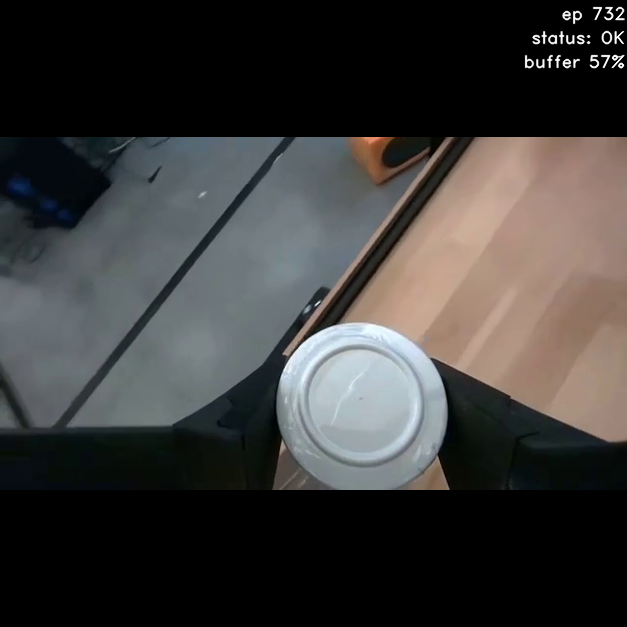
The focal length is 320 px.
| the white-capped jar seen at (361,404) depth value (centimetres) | 8.1 |
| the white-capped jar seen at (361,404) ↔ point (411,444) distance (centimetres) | 1.5 |
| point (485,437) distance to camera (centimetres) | 6.8 |
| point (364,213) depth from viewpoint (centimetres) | 149.6 |
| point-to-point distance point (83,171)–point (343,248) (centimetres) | 203.1 |
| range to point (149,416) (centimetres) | 147.9 |
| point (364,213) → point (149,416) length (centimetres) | 139.3 |
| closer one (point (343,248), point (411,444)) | point (411,444) |
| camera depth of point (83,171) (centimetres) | 220.2 |
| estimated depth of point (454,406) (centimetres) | 8.0 |
